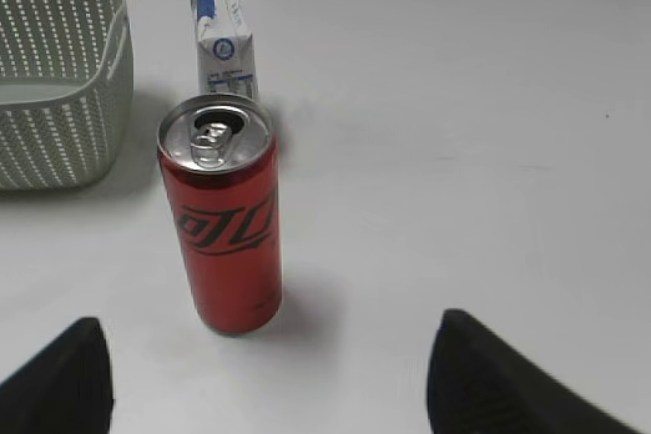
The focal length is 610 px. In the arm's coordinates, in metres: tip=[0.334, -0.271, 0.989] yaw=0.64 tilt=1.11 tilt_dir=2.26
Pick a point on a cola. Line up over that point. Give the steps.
Cola: at (222, 217)
Where the gripper would land: below the image
Error right in the image ≈ -0.028 m
Error up in the image ≈ 0.126 m
Image right, in the arm's axes = (cos(yaw), sin(yaw)) = (cos(0.64), sin(0.64)) = (0.802, 0.597)
Image up, in the arm's axes = (-sin(yaw), cos(yaw)) = (-0.597, 0.802)
Move = error right * image right + error up * image up = -0.028 * (0.802, 0.597) + 0.126 * (-0.597, 0.802) = (-0.098, 0.084) m
New position = tip + move = (0.334, -0.271) + (-0.098, 0.084) = (0.236, -0.187) m
Length of the move = sqrt((-0.098)^2 + 0.084^2) = 0.129 m
Lined up to begin with (within 0.02 m)? 0.129 >= 0.02, so no
